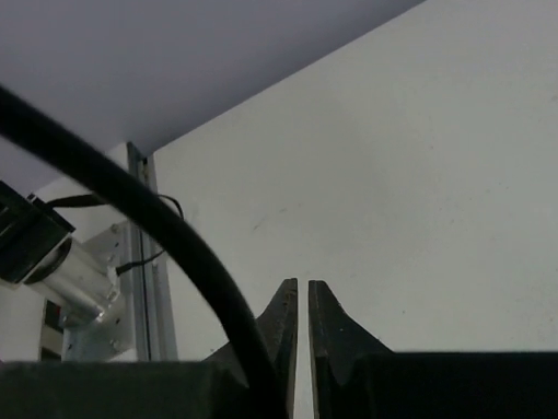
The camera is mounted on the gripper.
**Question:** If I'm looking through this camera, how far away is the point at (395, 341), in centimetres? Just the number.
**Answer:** 33.3

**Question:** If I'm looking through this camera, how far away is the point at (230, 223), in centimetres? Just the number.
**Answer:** 50.3

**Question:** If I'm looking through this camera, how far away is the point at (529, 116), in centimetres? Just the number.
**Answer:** 42.2

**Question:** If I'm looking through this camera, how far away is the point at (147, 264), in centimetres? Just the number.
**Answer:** 51.5

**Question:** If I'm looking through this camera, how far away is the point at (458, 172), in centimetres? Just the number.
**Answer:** 41.4

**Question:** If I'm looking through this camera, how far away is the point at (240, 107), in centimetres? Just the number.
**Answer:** 65.9

